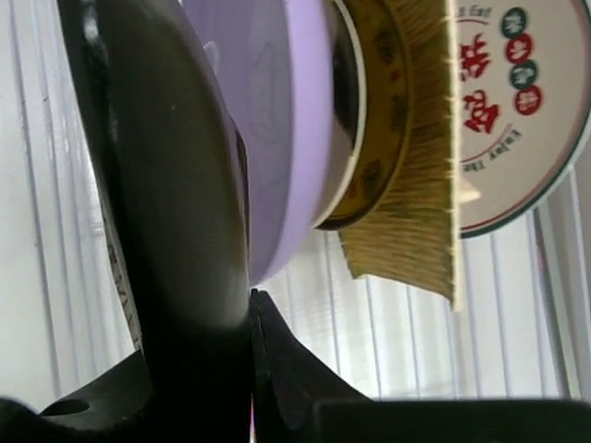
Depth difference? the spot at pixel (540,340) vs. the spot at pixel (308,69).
0.27 meters
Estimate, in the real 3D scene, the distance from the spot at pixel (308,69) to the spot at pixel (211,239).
0.13 meters
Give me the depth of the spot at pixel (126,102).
0.06 meters
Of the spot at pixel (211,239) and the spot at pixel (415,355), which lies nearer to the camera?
the spot at pixel (211,239)
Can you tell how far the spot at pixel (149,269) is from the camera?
0.07 meters
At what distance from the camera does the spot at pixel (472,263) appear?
0.44 meters
